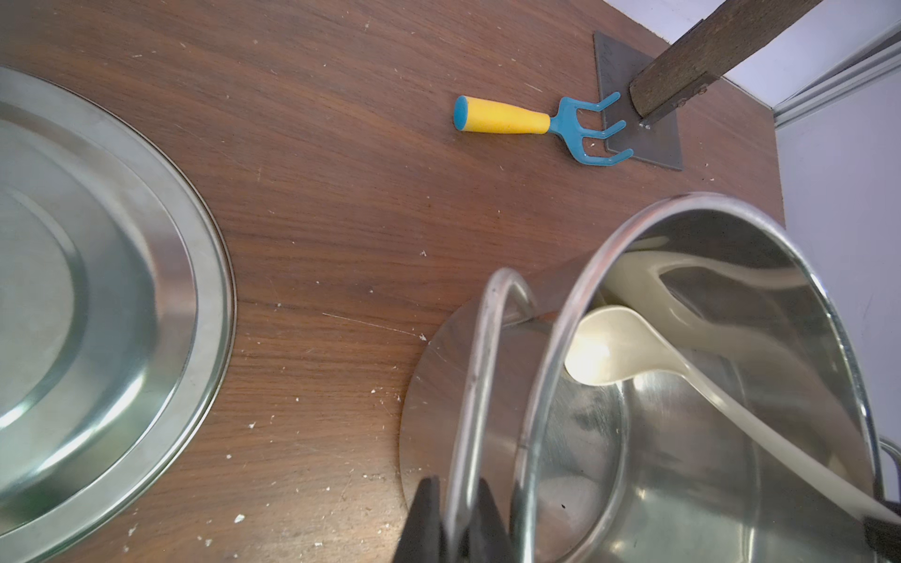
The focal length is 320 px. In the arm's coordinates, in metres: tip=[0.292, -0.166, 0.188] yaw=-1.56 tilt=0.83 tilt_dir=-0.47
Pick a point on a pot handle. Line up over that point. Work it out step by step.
Pot handle: at (470, 390)
Where the gripper would land: (352, 419)
Gap right in the image ≈ -0.002 m
Gap up in the image ≈ 0.024 m
Image right, in the arm's axes = (cos(yaw), sin(yaw)) = (cos(-1.56), sin(-1.56)) = (0.011, -1.000)
Image up, in the arm's axes = (-sin(yaw), cos(yaw)) = (1.000, 0.011)
Move = gap right × image right + gap up × image up = -0.002 × (0.011, -1.000) + 0.024 × (1.000, 0.011) = (0.024, 0.002) m
Target = tip + move = (0.292, -0.166) + (0.024, 0.002) = (0.316, -0.164) m
Length of the move = √(0.024² + 0.002²) = 0.024 m
Lined up before the move (within 0.02 m)? 0.024 ≥ 0.02, so no
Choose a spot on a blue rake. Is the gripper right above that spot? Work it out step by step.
Blue rake: at (536, 125)
Where the gripper would land: (352, 419)
Gap right in the image ≈ 0.159 m
Gap up in the image ≈ 0.267 m
Image right, in the arm's axes = (cos(yaw), sin(yaw)) = (cos(-1.56), sin(-1.56)) = (0.011, -1.000)
Image up, in the arm's axes = (-sin(yaw), cos(yaw)) = (1.000, 0.011)
Move = gap right × image right + gap up × image up = 0.159 × (0.011, -1.000) + 0.267 × (1.000, 0.011) = (0.269, -0.156) m
Target = tip + move = (0.292, -0.166) + (0.269, -0.156) = (0.561, -0.322) m
Length of the move = √(0.269² + (-0.156)²) = 0.311 m
Lined up (within 0.02 m)? 0.311 ≥ 0.02, so no
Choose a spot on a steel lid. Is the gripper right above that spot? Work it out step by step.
Steel lid: at (146, 292)
Where the gripper would land: (352, 419)
Gap right in the image ≈ -0.129 m
Gap up in the image ≈ 0.076 m
Image right, in the arm's axes = (cos(yaw), sin(yaw)) = (cos(-1.56), sin(-1.56)) = (0.011, -1.000)
Image up, in the arm's axes = (-sin(yaw), cos(yaw)) = (1.000, 0.011)
Move = gap right × image right + gap up × image up = -0.129 × (0.011, -1.000) + 0.076 × (1.000, 0.011) = (0.075, 0.130) m
Target = tip + move = (0.292, -0.166) + (0.075, 0.130) = (0.367, -0.036) m
Length of the move = √(0.075² + 0.130²) = 0.150 m
Lined up (within 0.02 m)? 0.150 ≥ 0.02, so no
